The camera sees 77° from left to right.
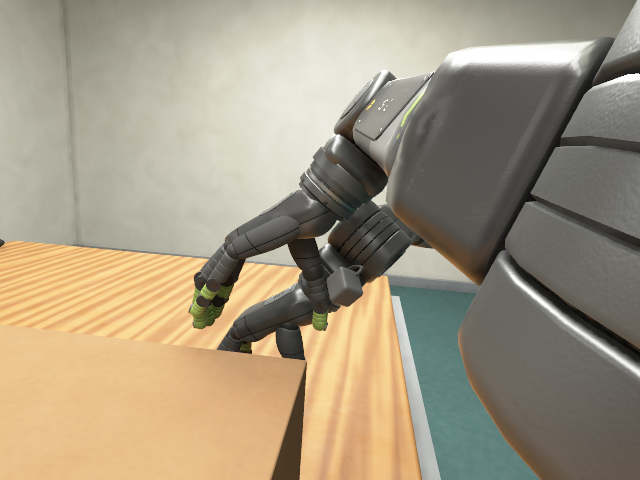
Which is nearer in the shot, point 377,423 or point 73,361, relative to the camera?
point 73,361

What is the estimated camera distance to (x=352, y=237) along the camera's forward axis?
1.367 feet

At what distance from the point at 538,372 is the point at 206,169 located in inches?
178.26

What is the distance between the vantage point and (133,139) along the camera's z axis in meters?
4.37

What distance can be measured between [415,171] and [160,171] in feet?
15.35

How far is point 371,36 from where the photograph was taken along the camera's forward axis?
12.777 ft

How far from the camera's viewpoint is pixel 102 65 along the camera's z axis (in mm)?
4254

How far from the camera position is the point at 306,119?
411.7 cm

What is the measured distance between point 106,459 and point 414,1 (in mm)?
4400

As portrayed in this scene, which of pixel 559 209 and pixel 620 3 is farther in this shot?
pixel 620 3

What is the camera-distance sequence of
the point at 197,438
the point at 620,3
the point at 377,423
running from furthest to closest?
the point at 620,3
the point at 377,423
the point at 197,438

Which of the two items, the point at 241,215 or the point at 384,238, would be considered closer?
the point at 384,238

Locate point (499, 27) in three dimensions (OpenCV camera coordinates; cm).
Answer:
(167.4, -198.2, 375.2)

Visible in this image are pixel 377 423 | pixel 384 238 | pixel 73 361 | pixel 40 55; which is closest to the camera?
pixel 73 361

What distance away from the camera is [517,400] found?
0.06 metres

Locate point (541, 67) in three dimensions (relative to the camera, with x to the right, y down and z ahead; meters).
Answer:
(0.054, -0.042, 0.098)

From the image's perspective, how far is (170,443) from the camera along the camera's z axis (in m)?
0.24

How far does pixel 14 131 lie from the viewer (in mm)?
3742

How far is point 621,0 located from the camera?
3.60 meters

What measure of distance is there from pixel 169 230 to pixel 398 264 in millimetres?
2569

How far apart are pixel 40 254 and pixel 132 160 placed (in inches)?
125.21

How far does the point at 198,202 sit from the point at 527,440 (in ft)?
15.07

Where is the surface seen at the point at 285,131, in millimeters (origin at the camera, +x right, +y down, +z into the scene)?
(-357, -1123, 4165)
